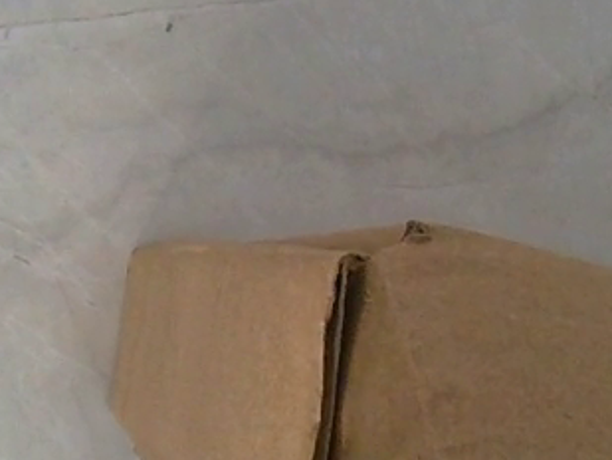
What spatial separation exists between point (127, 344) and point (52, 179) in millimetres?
53

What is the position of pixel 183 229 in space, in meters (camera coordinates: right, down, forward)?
(-0.038, 0.000, 0.246)

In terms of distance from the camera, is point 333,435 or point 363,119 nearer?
point 333,435

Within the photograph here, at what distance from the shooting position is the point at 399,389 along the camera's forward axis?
0.09 meters

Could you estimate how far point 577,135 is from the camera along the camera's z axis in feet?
0.98

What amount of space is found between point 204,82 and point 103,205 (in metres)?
0.05

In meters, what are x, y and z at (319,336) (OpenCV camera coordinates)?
(0.002, 0.014, 0.104)

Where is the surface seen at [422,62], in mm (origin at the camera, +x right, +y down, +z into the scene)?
(41, -58, 275)

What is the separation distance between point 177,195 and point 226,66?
4.4 centimetres

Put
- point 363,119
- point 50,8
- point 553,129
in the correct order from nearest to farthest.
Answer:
point 50,8, point 363,119, point 553,129

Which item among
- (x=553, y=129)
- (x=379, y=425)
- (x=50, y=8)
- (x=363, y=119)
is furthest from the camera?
(x=553, y=129)

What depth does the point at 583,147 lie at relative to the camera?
0.984 feet

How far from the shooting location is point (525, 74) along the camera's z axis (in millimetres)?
290

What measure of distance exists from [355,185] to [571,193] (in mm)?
91

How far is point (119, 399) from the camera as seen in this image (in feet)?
0.74

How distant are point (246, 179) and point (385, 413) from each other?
17.0 centimetres

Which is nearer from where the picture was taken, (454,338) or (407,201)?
(454,338)

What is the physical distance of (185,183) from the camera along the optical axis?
246mm

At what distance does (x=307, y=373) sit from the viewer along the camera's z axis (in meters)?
0.11

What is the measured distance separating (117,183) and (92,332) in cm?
4.6

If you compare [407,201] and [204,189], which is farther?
[407,201]

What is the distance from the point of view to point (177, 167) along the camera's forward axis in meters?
0.24

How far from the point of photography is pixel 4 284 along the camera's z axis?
8.95 inches
